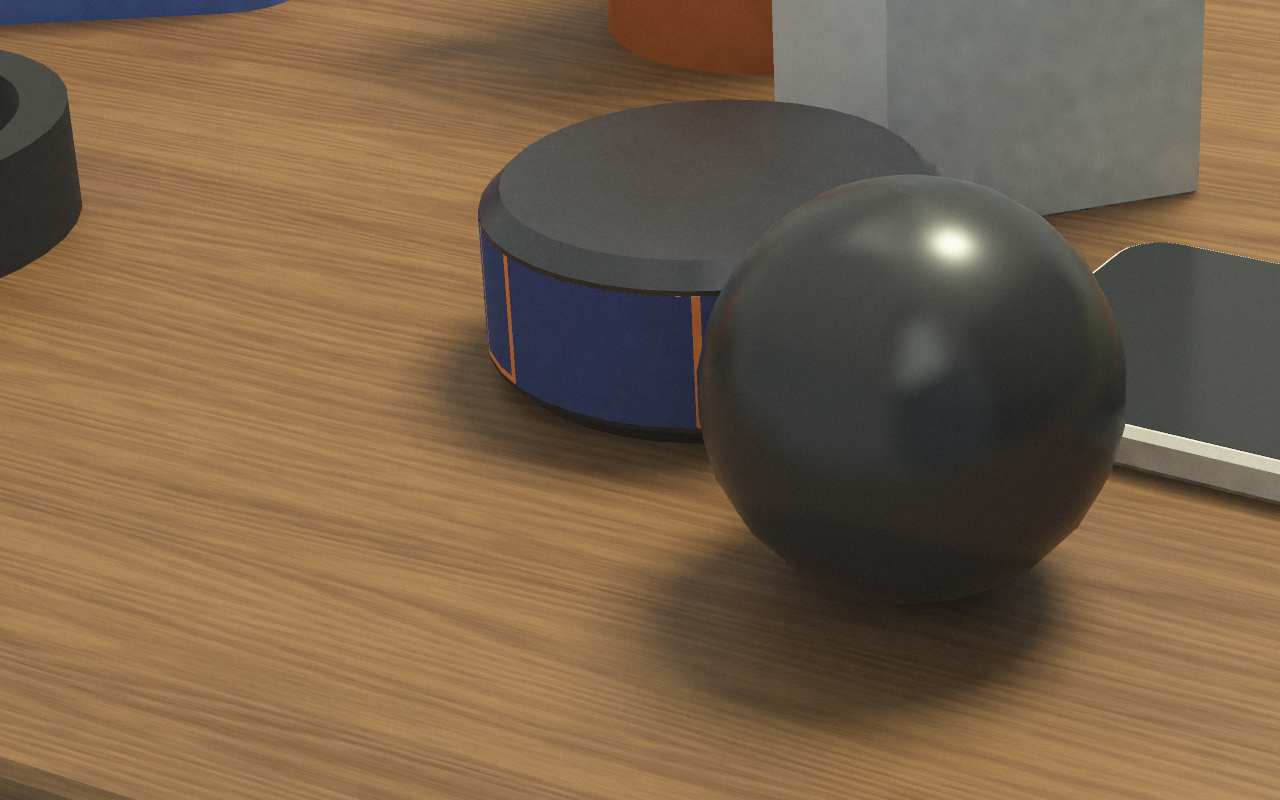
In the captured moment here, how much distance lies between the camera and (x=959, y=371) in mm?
455

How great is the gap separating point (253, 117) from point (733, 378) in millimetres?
262

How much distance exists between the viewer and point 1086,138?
2.053ft

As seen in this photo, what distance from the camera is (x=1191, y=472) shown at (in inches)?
20.61

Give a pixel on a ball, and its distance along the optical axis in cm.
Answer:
[912,388], 45.5 cm

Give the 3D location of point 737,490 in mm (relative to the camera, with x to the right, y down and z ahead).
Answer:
(15, 14, 477)

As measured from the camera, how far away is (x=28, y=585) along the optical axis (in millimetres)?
514

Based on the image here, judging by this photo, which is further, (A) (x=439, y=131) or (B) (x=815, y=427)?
(A) (x=439, y=131)

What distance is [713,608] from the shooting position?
0.496 metres

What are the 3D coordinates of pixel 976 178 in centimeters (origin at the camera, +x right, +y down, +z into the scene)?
(6.7, -4.4, 62.3)

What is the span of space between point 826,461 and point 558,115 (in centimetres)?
25.1

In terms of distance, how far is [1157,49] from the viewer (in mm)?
622

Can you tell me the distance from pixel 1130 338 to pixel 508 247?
112 mm

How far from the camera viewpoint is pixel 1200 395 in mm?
537

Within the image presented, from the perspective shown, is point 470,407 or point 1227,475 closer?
point 1227,475

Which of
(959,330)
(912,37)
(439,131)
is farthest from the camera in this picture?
(439,131)

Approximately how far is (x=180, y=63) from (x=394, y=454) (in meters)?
0.219

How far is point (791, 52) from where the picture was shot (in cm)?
66.6
